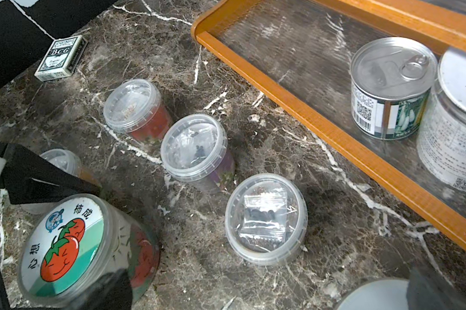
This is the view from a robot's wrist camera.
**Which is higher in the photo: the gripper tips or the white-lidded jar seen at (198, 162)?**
the white-lidded jar seen at (198, 162)

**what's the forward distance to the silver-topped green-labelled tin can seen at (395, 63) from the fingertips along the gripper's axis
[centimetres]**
20.1 cm

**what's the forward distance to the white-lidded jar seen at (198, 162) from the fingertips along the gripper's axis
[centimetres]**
17.5 cm

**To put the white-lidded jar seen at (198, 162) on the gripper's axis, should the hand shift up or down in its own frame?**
down

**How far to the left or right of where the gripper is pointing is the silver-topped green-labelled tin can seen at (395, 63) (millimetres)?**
right by 120 mm

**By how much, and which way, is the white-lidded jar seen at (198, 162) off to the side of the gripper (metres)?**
left by 0.068 m

